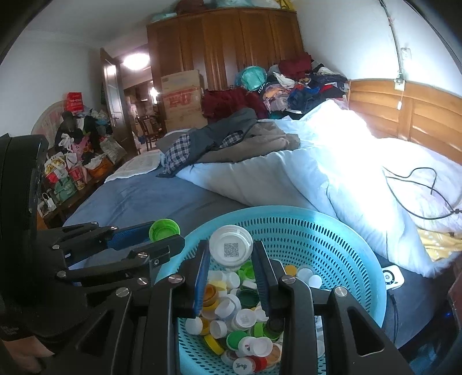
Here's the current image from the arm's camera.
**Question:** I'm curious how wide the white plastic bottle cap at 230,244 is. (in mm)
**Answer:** 30 mm wide.

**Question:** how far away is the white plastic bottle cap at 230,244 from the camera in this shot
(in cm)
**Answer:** 12.0 cm or so.

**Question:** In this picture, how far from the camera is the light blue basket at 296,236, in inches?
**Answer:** Estimated at 14.0 in.

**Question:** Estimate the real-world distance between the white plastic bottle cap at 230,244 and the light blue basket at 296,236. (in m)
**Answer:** Just about 0.281 m.

